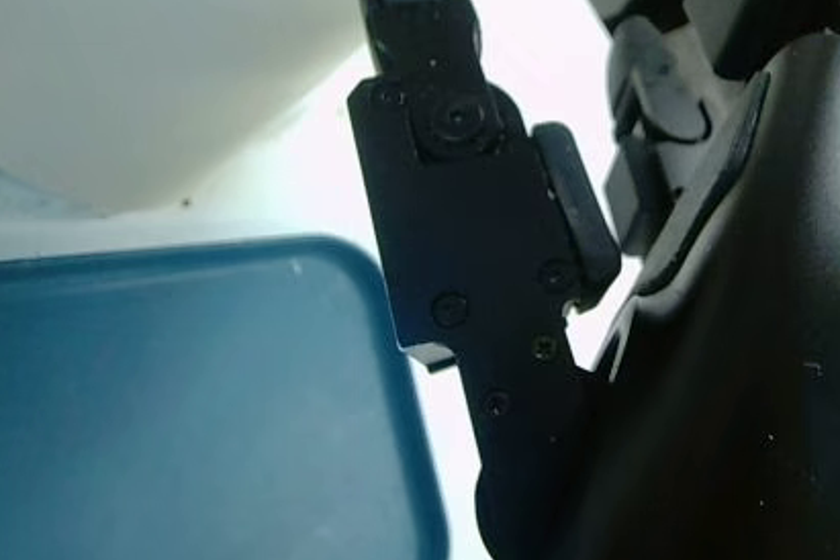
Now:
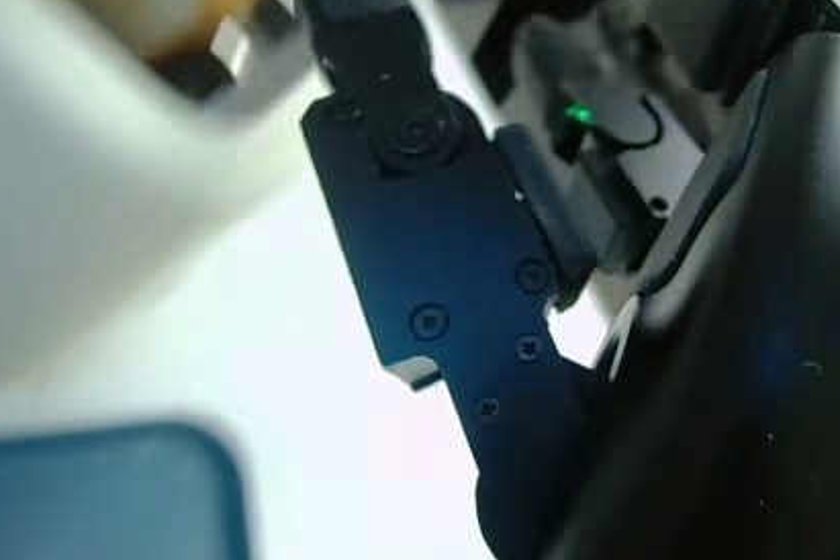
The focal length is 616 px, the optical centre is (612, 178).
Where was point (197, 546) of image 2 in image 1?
[357, 351]
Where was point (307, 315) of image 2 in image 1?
hidden
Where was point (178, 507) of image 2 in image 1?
[336, 317]
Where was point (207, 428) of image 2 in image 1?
[352, 245]
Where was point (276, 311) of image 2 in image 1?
hidden
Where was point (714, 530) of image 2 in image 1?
on the gripper
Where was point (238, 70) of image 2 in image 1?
out of view
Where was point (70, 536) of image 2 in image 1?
[245, 339]
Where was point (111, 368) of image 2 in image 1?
[258, 190]
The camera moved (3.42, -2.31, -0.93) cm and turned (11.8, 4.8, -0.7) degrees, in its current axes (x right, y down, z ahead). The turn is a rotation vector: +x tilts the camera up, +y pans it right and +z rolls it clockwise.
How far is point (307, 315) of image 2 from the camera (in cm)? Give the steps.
Match in image 1: hidden, so can't triangulate
Depth ~ 33.8 cm
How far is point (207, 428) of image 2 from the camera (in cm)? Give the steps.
Match in image 1: (352, 245)
Lens distortion: small
Without the rotation = (352, 245) rotated by (-11.8, -4.8, 0.7) degrees = (273, 380)
Shift in x = 273 - 207 = 66 px
Pixels from centre = 273 - 612 = -339 px
Depth = (focal length * move right - pixels from centre * move ahead) / shift = (616 * 3.42 - (-339) * (-0.93)) / 66 = (2106.72 - 315.27) / 66 = 1791.45 / 66 = 27.1 cm
